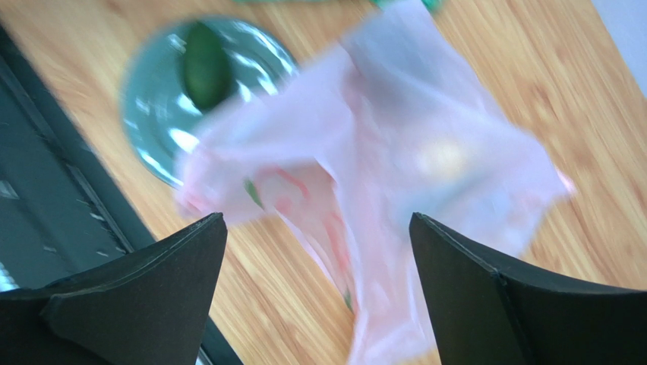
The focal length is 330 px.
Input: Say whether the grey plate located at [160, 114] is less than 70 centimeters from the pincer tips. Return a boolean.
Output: True
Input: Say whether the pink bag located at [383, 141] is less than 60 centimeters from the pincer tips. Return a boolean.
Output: True
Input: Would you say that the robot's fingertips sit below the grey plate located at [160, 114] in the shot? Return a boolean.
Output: True
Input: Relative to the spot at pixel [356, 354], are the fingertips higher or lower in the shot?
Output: Higher
